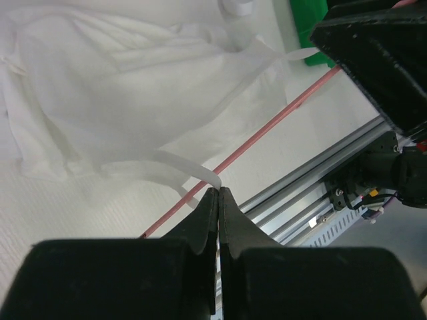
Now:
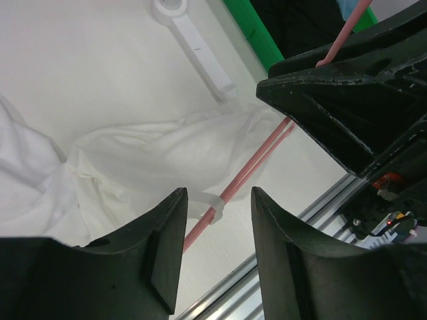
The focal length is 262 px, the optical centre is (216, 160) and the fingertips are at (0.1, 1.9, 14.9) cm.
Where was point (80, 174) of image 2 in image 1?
[12, 66]
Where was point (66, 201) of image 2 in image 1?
out of view
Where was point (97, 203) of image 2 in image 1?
[38, 116]
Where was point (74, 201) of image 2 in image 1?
[1, 106]
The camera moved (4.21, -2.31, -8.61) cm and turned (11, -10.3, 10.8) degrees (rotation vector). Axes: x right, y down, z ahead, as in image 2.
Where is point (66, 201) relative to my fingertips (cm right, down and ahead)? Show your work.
Match in image 1: out of view, so can't triangulate
Depth by eye ≈ 33.1 cm
Right of the camera ≈ -19.3 cm
Down from the camera ≈ 5.3 cm
Offset = (right, down, depth) − fingertips = (-19.3, 5.3, 33.1) − (0.1, 1.9, 14.9) = (-19.4, 3.4, 18.2) cm
If I closed now, would that point be between the fingertips? no
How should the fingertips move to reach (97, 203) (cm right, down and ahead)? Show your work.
Match in image 1: (38, 116)
Lens distortion: small
With the camera's turn undone = (38, 116) rotated by (-11, 10.3, -10.8) degrees = (100, 195)
Parallax in y = 195 − 203 = -8 px, too small to triangulate
Depth by eye ≈ 35.6 cm
Right of the camera ≈ -16.4 cm
Down from the camera ≈ 5.9 cm
Offset = (right, down, depth) − fingertips = (-16.4, 5.9, 35.6) − (0.1, 1.9, 14.9) = (-16.5, 4.0, 20.7) cm
If I closed now, would that point be between the fingertips? no
